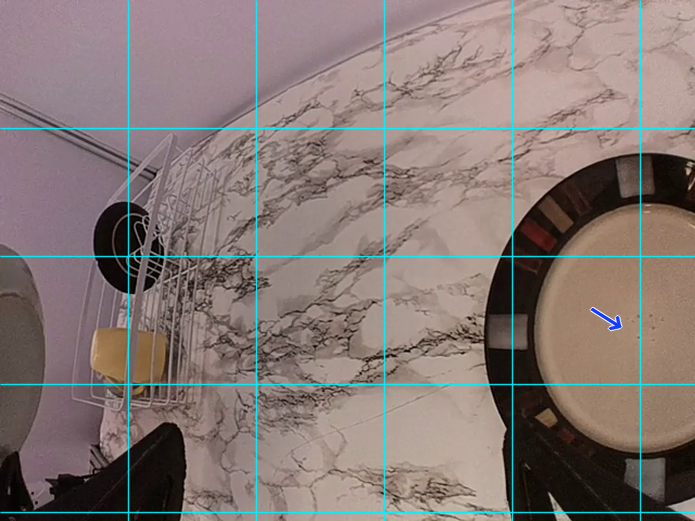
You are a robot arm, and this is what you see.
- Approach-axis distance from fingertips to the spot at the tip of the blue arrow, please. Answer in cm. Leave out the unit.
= 8.8
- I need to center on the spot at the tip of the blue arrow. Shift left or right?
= right
